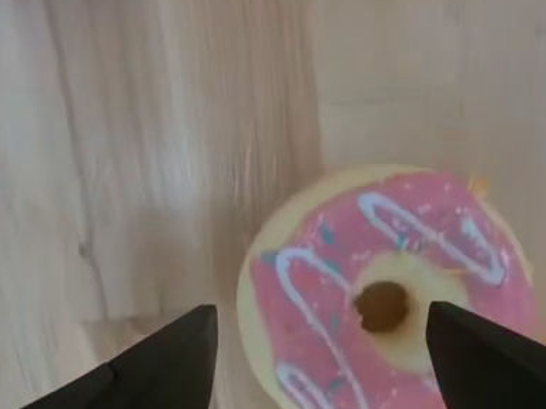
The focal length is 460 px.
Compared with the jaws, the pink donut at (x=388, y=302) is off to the right.
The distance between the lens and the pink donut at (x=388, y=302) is 126 millimeters.
